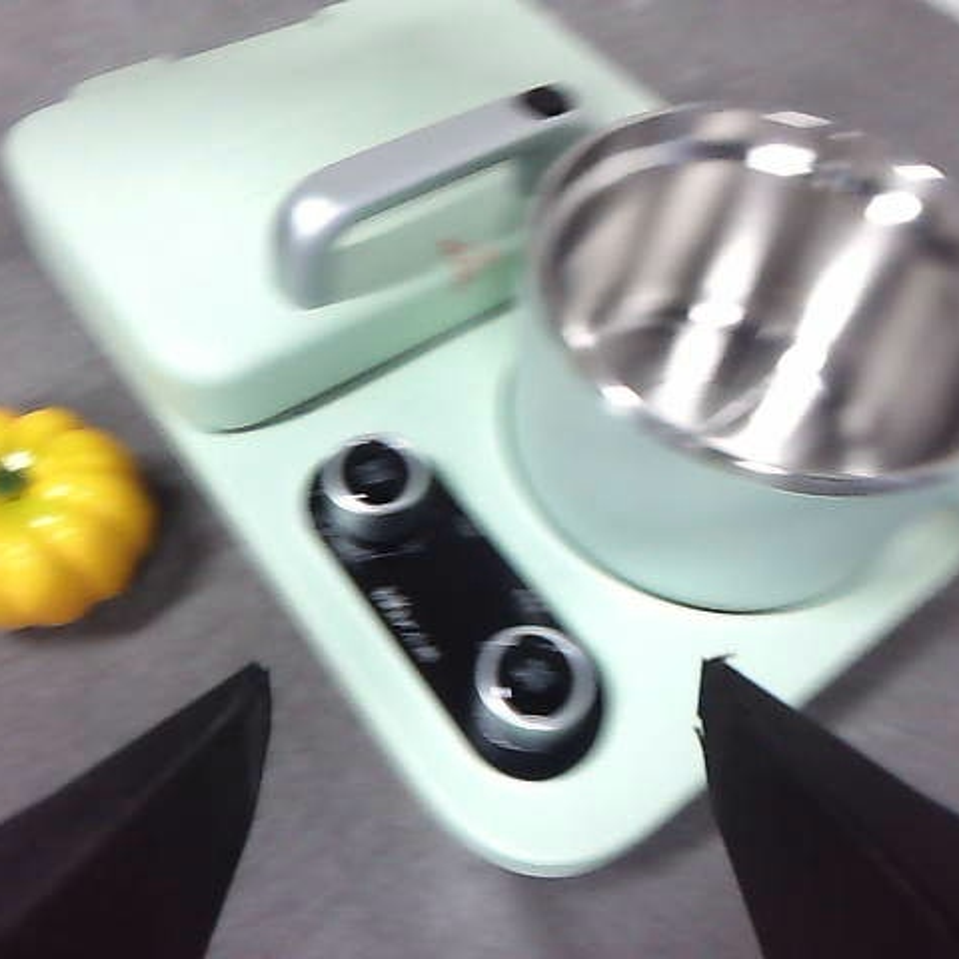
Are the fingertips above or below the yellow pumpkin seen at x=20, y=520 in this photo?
Below.

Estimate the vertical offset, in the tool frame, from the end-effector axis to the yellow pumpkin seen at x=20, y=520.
Down by 2.1 in.

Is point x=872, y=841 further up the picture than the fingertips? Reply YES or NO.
NO.

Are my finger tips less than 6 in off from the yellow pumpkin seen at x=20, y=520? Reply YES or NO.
NO.

